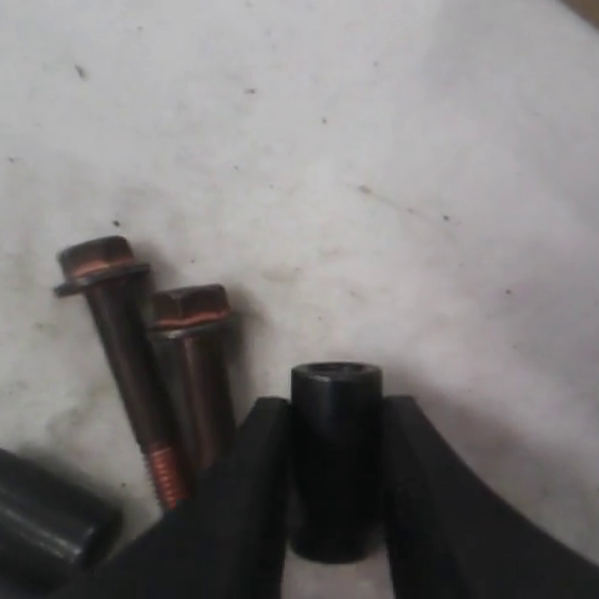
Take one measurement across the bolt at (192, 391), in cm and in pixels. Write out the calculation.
True size: about 4.2 cm
Edges: (188, 287), (196, 470)
Size in pixels = sqrt((196 - 188)^2 + (470 - 287)^2) = 183 px
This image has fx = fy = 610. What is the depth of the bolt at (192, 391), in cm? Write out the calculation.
Depth = focal length * true size / size in pixels = 610 * 4.2 / 183 = 14.0 cm
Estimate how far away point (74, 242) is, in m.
0.149
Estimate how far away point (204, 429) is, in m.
0.134
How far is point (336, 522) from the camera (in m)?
0.109
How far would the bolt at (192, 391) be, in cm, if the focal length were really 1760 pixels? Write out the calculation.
Depth = focal length * true size / size in pixels = 1760 * 4.2 / 183 = 40.4 cm
